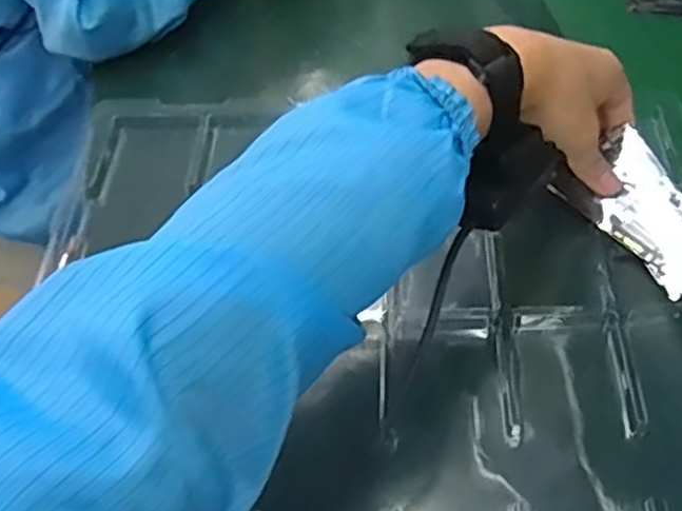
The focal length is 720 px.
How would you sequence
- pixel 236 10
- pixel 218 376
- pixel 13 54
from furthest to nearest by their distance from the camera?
pixel 13 54, pixel 236 10, pixel 218 376

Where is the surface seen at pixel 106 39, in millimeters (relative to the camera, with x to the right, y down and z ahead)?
(-184, -172, 626)

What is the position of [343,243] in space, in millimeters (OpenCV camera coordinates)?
(2, -4, 295)

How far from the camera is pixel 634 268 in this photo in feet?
1.458

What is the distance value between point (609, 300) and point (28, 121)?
670mm

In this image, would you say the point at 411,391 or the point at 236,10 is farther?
the point at 236,10

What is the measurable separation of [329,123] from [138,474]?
15.6cm

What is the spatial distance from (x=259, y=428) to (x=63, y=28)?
456 millimetres

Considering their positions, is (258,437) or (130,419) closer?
(130,419)

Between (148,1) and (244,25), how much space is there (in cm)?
10.2

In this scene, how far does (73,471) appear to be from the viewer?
0.717ft

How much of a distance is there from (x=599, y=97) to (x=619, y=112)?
6.1 cm

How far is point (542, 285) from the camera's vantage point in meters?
0.525

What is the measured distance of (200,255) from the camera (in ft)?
0.884

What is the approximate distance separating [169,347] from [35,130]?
0.674 metres

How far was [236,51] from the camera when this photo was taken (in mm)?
676

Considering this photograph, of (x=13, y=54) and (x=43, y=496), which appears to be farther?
(x=13, y=54)

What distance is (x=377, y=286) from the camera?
12.79 inches

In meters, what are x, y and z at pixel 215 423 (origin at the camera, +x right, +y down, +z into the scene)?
(-0.044, 0.061, 0.265)

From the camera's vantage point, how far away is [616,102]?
474 millimetres

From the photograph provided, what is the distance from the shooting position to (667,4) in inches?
25.34

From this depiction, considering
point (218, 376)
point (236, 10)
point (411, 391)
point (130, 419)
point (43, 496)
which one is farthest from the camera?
point (236, 10)

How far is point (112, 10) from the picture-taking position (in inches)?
24.11
